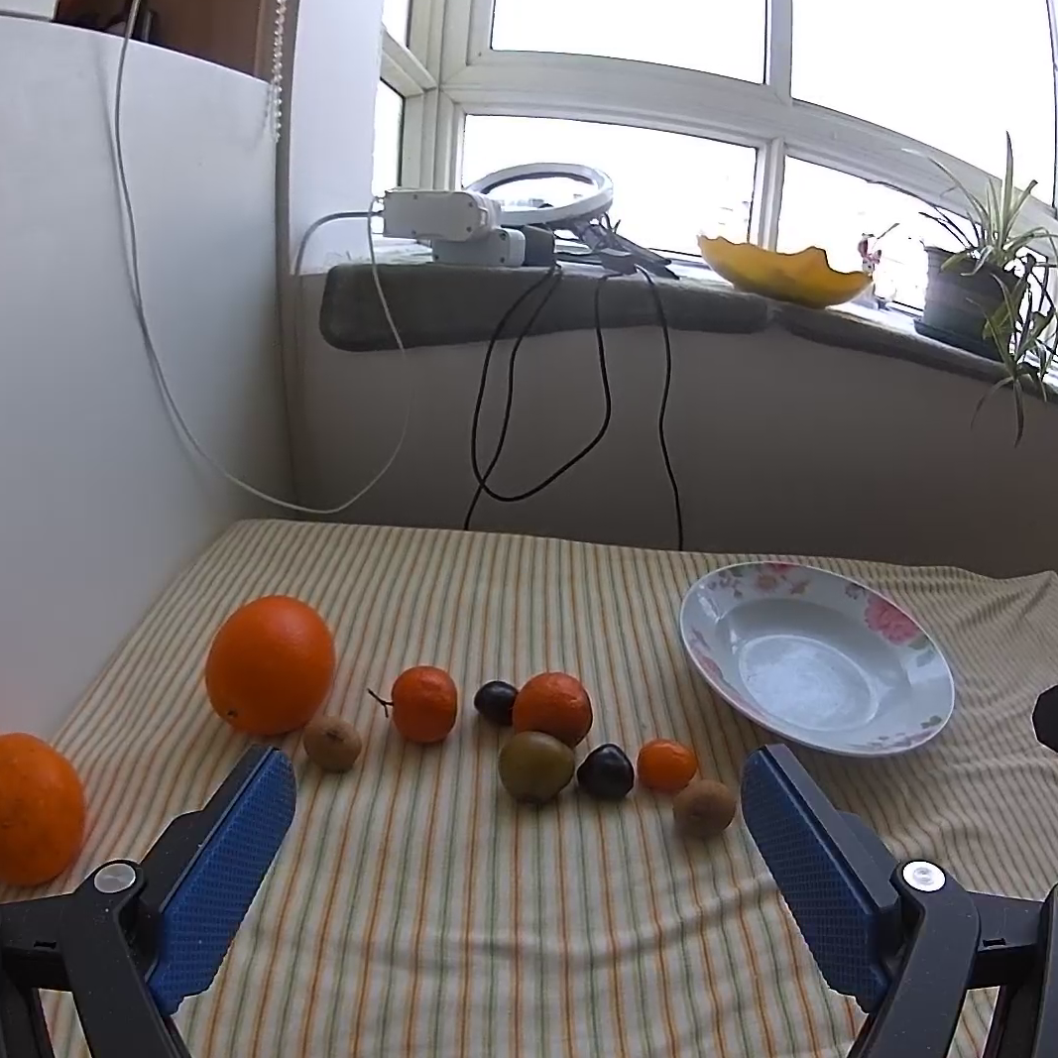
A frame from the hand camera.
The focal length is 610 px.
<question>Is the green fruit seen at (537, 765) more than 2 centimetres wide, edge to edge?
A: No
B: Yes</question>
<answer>B</answer>
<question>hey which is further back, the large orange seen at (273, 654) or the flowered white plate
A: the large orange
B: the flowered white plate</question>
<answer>B</answer>
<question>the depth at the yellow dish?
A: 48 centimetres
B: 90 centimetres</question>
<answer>A</answer>
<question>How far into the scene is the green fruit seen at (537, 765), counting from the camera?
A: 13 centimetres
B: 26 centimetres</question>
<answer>B</answer>
